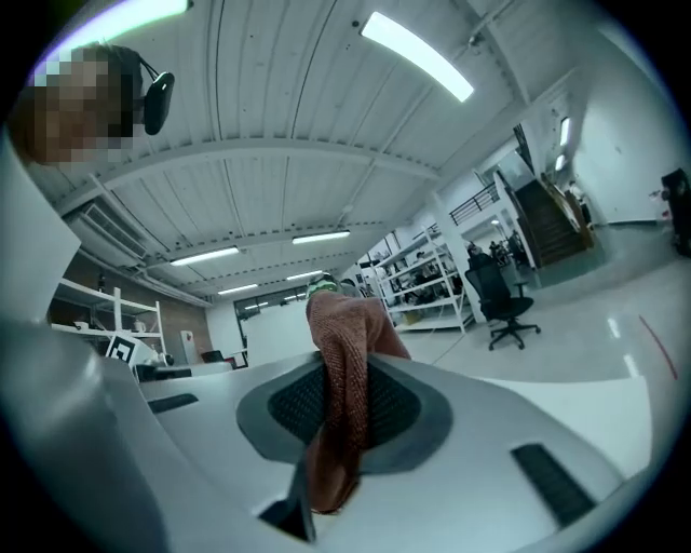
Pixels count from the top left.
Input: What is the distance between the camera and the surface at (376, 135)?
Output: 1.69 m
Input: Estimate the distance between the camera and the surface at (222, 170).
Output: 1.45 m
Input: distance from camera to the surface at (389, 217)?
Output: 4.06 m
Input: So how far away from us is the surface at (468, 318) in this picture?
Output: 2.53 m
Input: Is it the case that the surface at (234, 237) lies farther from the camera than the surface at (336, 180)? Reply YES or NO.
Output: YES
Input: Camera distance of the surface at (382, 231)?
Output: 4.37 m
